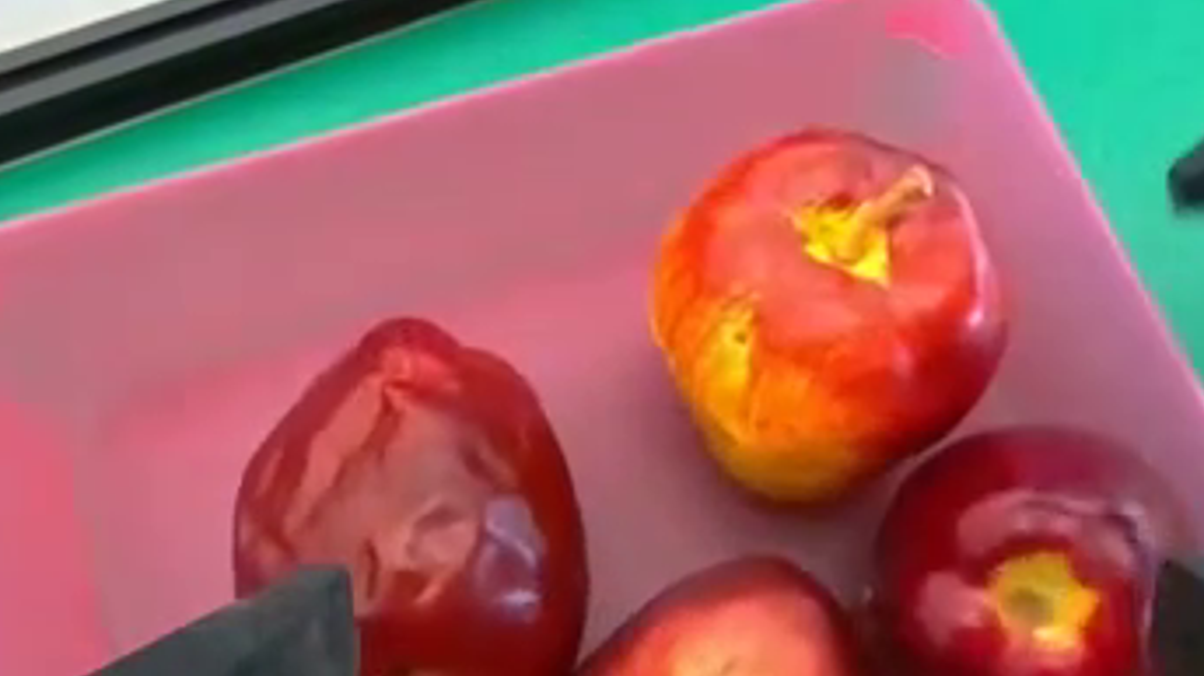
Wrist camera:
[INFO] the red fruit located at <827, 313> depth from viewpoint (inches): 9.0
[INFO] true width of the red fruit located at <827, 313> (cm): 7.2
